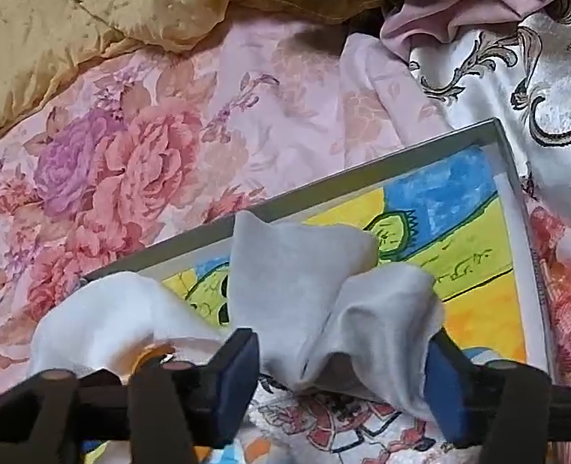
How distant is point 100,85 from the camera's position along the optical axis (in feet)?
2.087

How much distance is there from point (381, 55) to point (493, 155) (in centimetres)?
20.0

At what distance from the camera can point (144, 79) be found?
2.010 feet

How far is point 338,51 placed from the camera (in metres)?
0.534

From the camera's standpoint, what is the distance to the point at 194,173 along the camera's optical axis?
516 millimetres

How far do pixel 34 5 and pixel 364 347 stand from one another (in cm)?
77.4

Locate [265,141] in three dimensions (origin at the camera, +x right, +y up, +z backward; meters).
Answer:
(-0.018, 0.077, -0.472)

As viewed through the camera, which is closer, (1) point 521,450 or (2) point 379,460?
(1) point 521,450

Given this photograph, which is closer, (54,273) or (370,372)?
(370,372)

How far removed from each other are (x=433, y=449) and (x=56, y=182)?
556 millimetres

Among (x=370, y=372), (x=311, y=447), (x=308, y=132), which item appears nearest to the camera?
(x=370, y=372)

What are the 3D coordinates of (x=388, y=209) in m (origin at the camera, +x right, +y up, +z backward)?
(0.060, 0.013, -0.320)

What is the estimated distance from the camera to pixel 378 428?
0.549ft

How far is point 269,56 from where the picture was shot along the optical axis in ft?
1.805

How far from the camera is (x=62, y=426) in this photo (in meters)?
0.075

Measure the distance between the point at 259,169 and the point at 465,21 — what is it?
202mm

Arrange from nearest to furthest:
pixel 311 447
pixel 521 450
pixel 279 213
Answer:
pixel 521 450 → pixel 311 447 → pixel 279 213

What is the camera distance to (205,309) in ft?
1.207

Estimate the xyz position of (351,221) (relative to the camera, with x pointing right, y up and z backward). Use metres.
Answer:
(0.039, 0.006, -0.332)

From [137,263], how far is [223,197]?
0.294 feet

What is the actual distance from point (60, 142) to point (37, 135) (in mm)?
48

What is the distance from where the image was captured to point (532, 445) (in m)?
0.067

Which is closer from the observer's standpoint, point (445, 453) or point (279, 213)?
point (445, 453)
